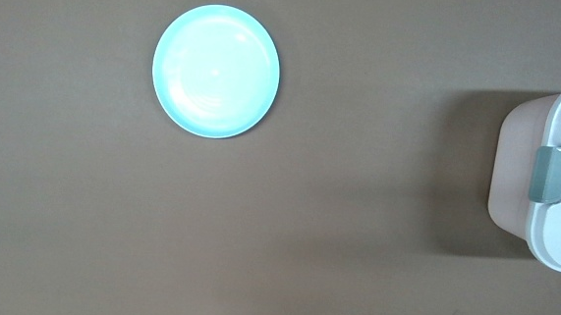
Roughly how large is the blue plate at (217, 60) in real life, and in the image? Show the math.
True size ~ 18.6 cm
Opposite edges: (216, 5), (216, 137)
Size in pixels = 137 - 5 = 132 px
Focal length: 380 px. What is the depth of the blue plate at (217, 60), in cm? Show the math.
Distance = focal length * true size / size in pixels = 380 * 18.6 / 132 = 53.5 cm
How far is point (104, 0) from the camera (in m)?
0.554
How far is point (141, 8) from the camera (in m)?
0.555
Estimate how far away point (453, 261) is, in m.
0.620
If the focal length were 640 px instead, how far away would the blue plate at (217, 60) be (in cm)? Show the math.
Distance = focal length * true size / size in pixels = 640 * 18.6 / 132 = 90.2 cm
